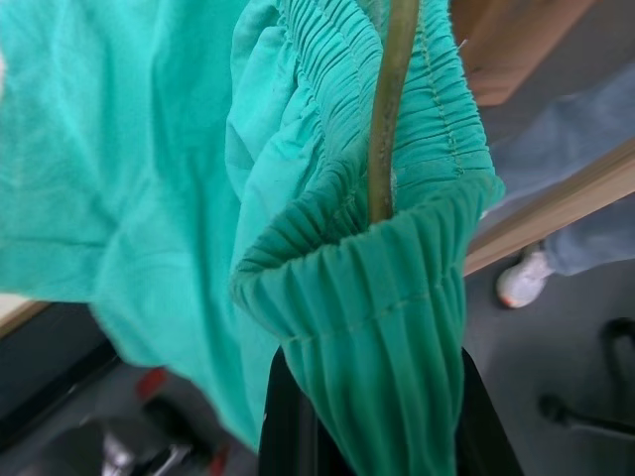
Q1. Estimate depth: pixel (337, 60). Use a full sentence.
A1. The range from the camera to pixel (337, 60) is 10.5 cm.

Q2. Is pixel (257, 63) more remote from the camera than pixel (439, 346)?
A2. yes

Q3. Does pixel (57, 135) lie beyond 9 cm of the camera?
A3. yes

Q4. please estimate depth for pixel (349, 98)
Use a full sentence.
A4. From the lens, pixel (349, 98) is about 9.9 cm away.

